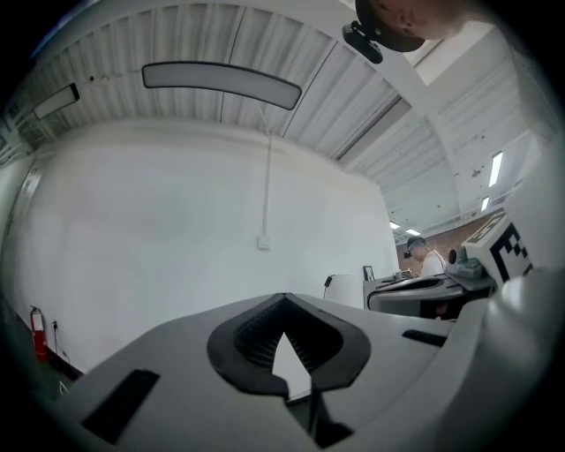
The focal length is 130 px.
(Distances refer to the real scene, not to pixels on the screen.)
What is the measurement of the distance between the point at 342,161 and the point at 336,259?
4.328ft

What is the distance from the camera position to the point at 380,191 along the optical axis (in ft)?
6.430

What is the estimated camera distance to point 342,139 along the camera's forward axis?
1.380m

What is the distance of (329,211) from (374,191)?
1.252m

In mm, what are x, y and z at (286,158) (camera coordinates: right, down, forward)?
(40, -705, 1277)

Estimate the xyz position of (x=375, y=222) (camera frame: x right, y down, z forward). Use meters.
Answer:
(1.247, -0.068, 1.577)

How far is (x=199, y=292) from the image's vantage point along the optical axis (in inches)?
26.00

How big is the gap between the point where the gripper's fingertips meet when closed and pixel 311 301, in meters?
0.022

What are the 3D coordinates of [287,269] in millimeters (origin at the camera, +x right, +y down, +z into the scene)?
(34, 302, 916)

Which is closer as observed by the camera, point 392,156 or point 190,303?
point 190,303

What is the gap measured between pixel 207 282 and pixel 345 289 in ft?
2.645

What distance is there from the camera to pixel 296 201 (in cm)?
113.9

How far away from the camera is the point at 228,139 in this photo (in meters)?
1.086

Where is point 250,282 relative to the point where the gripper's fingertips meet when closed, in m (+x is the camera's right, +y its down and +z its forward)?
(-0.212, 0.301, 0.685)

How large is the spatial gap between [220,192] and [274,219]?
455 millimetres

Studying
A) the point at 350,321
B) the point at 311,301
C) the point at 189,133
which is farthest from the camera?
the point at 189,133

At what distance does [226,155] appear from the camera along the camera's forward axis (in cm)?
102.0

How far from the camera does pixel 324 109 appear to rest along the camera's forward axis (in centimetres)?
105.4

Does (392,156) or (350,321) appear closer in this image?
(350,321)

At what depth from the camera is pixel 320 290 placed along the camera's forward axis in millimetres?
960

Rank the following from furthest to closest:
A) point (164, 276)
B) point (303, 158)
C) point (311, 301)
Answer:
1. point (303, 158)
2. point (164, 276)
3. point (311, 301)

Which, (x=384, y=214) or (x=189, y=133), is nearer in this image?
(x=189, y=133)

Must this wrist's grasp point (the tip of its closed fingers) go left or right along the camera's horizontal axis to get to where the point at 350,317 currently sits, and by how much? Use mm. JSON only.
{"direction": "right", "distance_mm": 33}

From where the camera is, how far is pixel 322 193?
1308mm

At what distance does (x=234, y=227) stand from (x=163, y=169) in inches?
29.42

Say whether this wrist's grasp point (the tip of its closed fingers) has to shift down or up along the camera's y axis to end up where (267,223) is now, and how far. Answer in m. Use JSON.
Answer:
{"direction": "up", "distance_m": 0.077}

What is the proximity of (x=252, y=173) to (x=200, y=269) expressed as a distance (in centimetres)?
82.5
